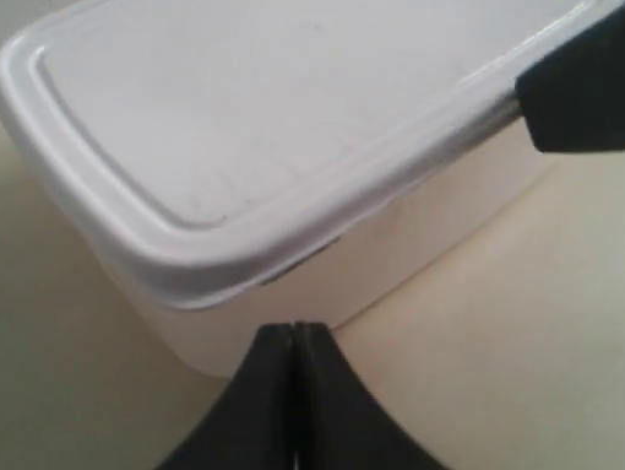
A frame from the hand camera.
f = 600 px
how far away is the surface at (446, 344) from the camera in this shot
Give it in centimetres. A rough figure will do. 19 cm.
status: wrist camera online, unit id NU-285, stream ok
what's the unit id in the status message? the unit id is NU-285.
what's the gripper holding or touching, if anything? one finger seems to be right at the edge of the white container's lid, but it's hard to tell if it's actually gripping it.
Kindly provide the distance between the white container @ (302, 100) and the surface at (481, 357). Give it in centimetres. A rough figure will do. 9 cm.
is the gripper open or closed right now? the gripper looks open, with its two dark fingers spread well apart.
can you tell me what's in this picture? a white container with a rounded-corner lid sits on a plain pale surface, with two dark gripper fingers reaching in from the right and bottom edges.
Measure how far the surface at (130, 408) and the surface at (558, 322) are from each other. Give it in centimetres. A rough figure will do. 13 cm.
